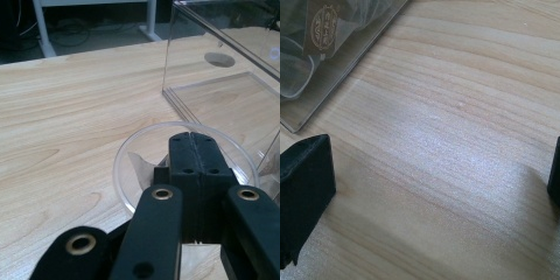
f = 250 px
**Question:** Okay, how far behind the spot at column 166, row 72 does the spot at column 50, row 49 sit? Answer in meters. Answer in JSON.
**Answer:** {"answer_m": 1.214}

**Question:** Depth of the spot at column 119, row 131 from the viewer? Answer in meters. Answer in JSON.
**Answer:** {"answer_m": 0.270}

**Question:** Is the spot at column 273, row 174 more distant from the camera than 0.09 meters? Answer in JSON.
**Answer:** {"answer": true}

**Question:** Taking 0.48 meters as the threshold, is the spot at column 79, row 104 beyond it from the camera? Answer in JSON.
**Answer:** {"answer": false}

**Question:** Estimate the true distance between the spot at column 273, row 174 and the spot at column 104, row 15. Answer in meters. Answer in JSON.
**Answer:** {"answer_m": 1.965}

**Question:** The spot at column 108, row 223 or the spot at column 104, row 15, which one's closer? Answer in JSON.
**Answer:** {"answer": "spot at column 108, row 223"}

